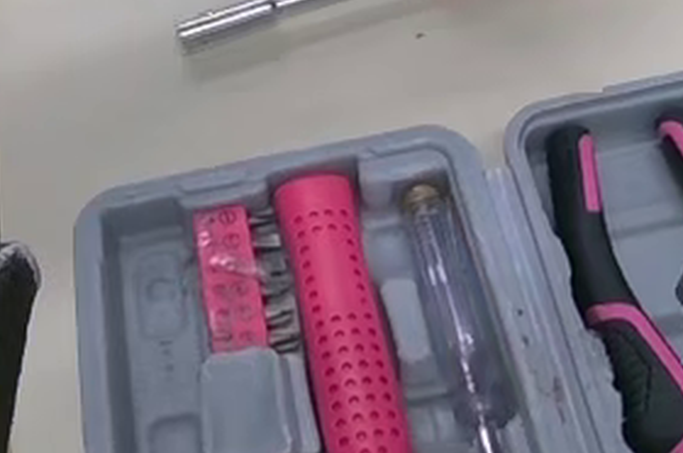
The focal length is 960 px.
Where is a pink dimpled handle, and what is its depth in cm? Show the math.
Location: (364, 422)
Edge pixels: (309, 360), (385, 345)
Size in pixels = √((385 − 309)² + (360 − 345)²) = 77 px
Actual size ≈ 2.0 cm
Depth = focal length × actual size ÷ size in pixels = 960 × 2.0 ÷ 77 = 24.9 cm
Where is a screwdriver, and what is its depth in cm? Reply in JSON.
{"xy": [450, 276], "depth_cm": 25.6}
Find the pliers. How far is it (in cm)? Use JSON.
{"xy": [672, 427], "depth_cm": 22.5}
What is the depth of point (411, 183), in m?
0.27
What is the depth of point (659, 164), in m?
0.27
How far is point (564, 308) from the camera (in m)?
0.24
